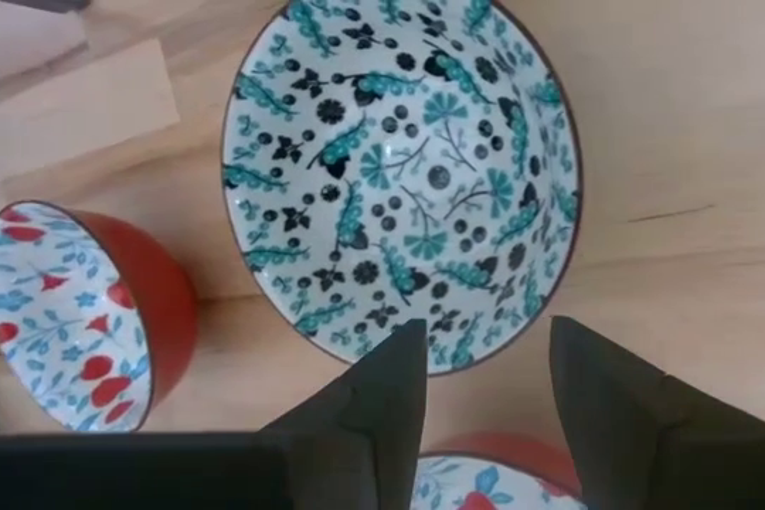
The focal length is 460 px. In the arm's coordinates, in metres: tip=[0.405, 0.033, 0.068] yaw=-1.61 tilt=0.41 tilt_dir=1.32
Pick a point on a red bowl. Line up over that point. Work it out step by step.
Red bowl: pixel (77, 319)
Where the gripper would land: (520, 300)
Error right in the image ≈ -0.259 m
Error up in the image ≈ -0.057 m
Image right, in the arm's axes = (cos(yaw), sin(yaw)) = (cos(-1.61), sin(-1.61)) = (-0.039, -0.999)
Image up, in the arm's axes = (-sin(yaw), cos(yaw)) = (0.999, -0.039)
Move = error right · image right + error up · image up = -0.259 · (-0.039, -0.999) + (-0.057) · (0.999, -0.039) = (-0.047, 0.261) m
Target = tip + move = (0.405, 0.033) + (-0.047, 0.261) = (0.358, 0.294) m
Distance to move = √((-0.047)² + 0.261²) = 0.265 m
Lined up already (within 0.02 m)? 0.265 ≥ 0.02, so no
